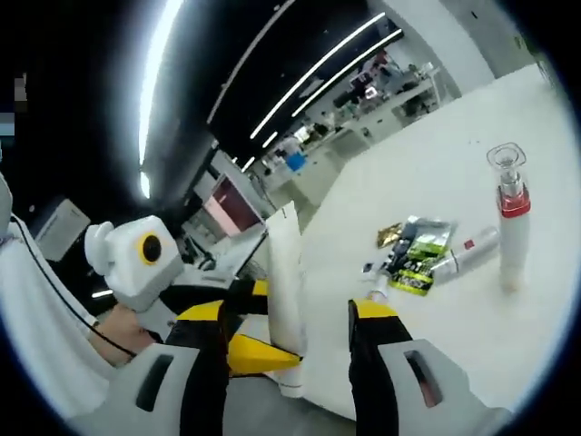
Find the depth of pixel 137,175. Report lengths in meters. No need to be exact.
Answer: 2.41m
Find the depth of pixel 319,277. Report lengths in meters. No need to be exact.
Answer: 0.46m
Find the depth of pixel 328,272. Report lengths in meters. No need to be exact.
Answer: 0.44m
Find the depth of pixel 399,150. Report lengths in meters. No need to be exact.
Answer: 0.68m
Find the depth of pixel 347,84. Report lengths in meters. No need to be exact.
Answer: 3.90m
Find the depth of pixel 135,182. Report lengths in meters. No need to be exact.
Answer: 2.48m
